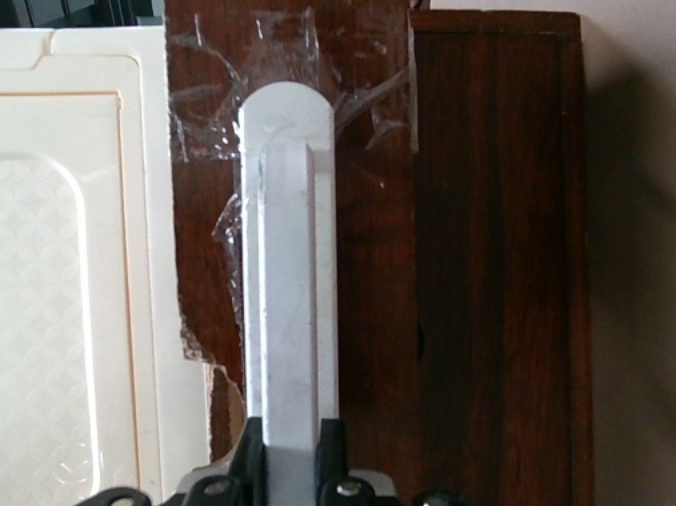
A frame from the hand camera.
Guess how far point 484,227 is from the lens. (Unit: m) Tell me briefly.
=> Approximately 0.293 meters.
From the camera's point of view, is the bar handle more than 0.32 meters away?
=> No.
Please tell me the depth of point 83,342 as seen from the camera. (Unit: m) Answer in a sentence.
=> It's 0.280 meters away.
